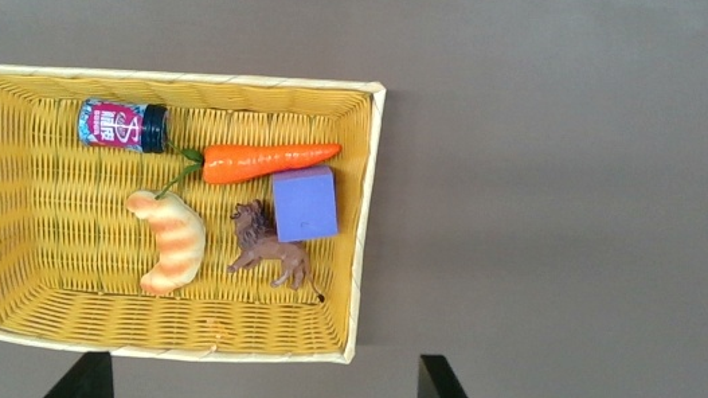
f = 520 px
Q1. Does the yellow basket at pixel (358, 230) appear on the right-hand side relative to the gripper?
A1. Yes.

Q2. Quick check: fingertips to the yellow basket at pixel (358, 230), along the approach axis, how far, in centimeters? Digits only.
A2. 33.6

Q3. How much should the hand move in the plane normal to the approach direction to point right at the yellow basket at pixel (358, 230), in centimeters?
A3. 6.4 to the right and 3.1 down

